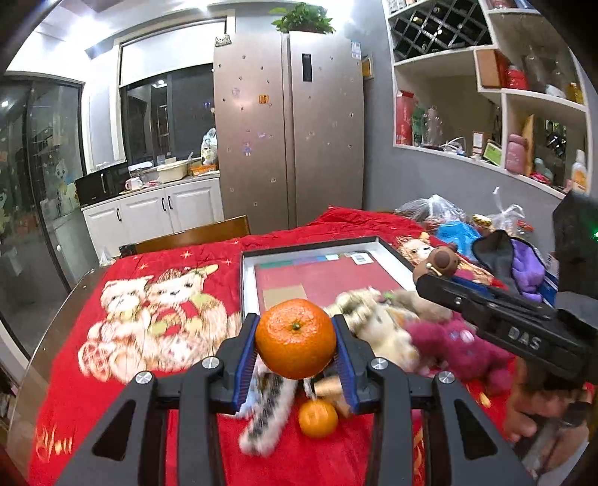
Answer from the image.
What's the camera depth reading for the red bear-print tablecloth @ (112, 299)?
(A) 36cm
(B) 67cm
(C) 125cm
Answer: A
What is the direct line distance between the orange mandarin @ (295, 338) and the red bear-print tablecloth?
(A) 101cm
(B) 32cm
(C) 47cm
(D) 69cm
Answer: C
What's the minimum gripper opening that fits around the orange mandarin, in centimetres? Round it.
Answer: 4cm
